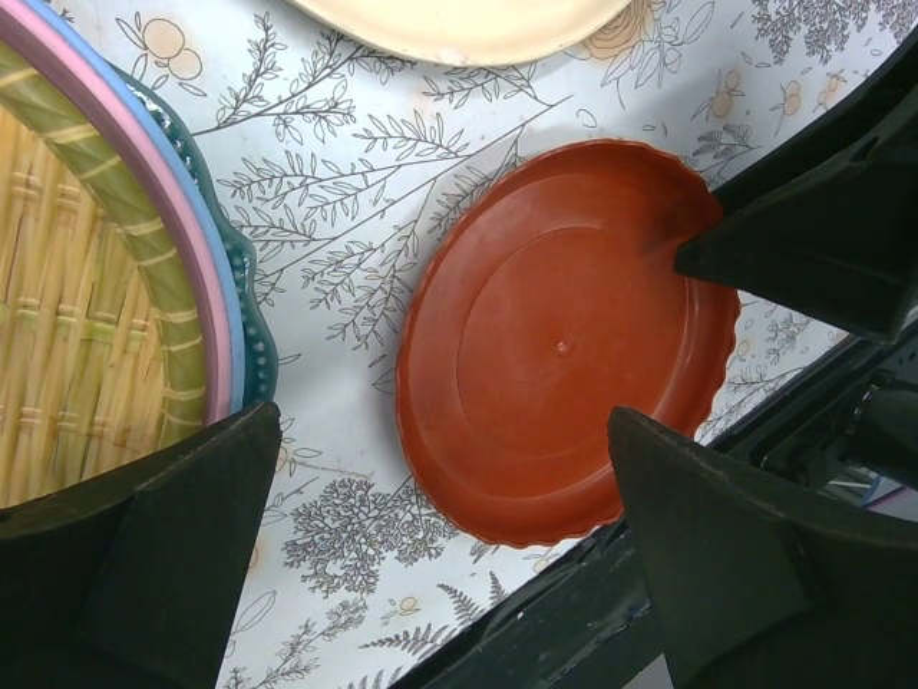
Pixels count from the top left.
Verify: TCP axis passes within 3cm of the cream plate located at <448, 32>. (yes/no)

no

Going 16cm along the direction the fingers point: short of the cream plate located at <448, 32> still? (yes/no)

no

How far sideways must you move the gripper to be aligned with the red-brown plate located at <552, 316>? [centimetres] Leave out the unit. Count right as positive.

+4.6

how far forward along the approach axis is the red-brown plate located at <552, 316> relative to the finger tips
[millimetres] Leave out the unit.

83

